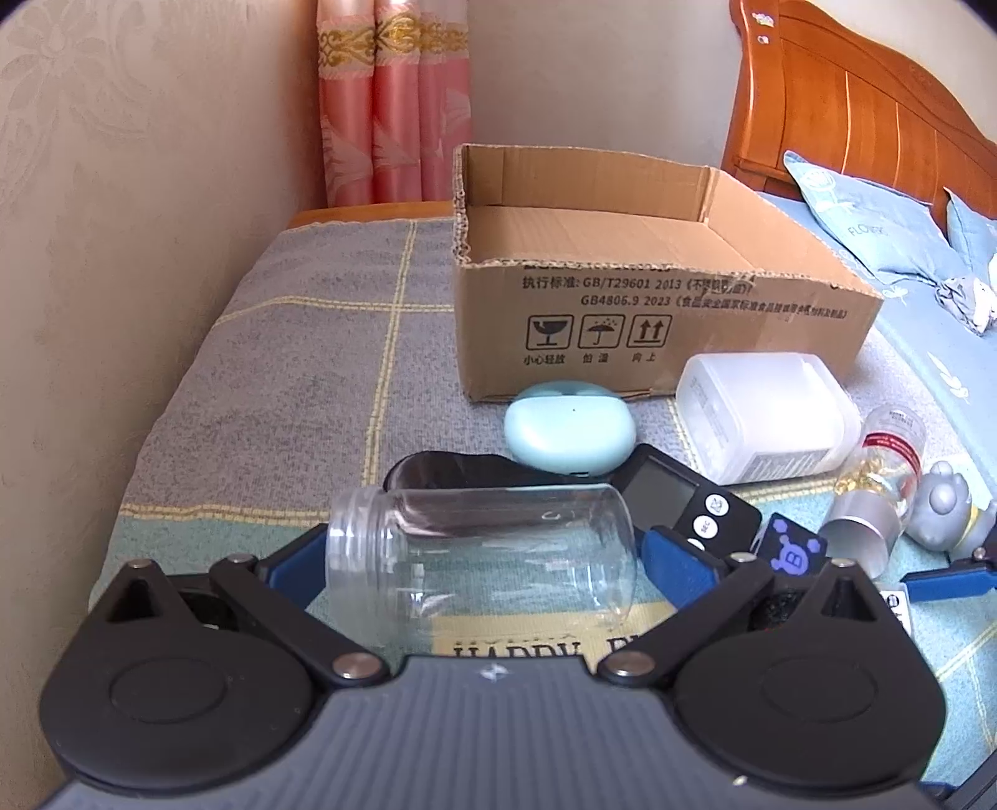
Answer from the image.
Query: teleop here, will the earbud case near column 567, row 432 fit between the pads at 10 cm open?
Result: yes
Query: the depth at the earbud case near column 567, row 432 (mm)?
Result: 195 mm
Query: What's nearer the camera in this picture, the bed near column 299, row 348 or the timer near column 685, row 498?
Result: the timer
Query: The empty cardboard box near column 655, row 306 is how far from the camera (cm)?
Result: 19.6 cm
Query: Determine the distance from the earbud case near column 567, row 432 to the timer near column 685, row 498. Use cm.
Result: 6.0 cm
